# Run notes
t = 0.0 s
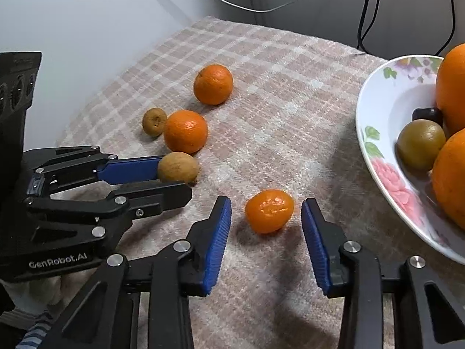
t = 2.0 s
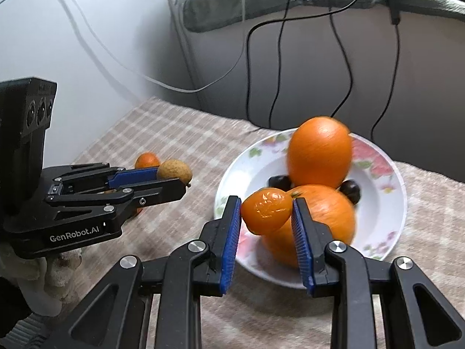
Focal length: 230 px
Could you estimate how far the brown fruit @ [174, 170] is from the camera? It's about 0.173 m away.
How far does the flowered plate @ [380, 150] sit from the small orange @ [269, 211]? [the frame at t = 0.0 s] I get 0.072 m.
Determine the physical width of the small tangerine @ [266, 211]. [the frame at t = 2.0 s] I'd estimate 0.028 m.
